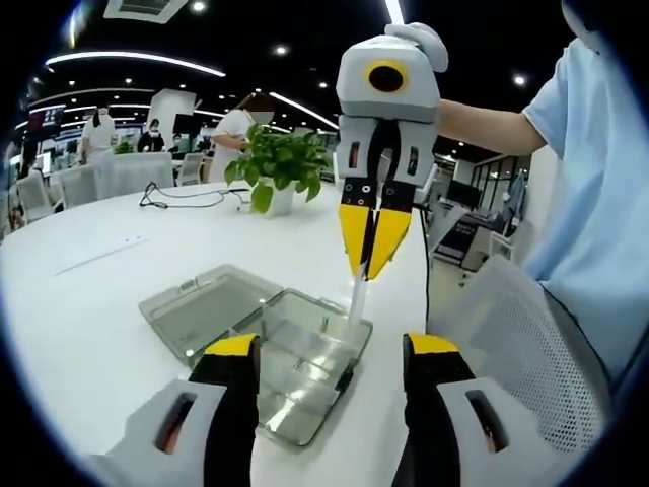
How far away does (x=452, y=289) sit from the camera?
2.174 meters

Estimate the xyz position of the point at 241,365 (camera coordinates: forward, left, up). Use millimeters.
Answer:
(74, 37, -52)

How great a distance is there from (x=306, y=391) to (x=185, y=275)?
0.877ft

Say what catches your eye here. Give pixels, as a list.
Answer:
- clear divider [357,296]

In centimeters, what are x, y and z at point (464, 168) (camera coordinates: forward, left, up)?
(483.3, -374.6, 203.7)

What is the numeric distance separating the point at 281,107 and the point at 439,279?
533.3 centimetres

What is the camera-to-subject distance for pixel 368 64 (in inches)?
3.88

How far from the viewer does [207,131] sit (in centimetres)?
423.4

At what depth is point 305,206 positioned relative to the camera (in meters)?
0.912

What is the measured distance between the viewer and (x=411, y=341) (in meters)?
0.095

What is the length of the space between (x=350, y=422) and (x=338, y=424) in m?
0.012

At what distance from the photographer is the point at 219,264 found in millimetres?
355

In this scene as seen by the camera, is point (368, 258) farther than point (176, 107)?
No

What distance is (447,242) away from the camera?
2.943m

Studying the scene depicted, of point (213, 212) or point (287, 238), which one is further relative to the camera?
point (213, 212)

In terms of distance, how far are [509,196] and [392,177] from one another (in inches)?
124.51

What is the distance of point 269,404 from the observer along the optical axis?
149mm
